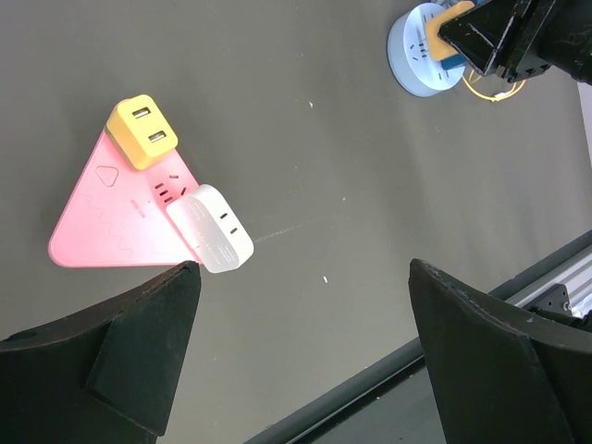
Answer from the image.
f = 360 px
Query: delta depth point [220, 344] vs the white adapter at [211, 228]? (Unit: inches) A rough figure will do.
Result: roughly 3 inches
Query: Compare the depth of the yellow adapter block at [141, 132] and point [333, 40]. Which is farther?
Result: point [333, 40]
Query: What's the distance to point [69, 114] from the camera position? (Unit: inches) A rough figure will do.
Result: roughly 11 inches
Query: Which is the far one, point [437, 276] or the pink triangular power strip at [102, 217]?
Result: the pink triangular power strip at [102, 217]
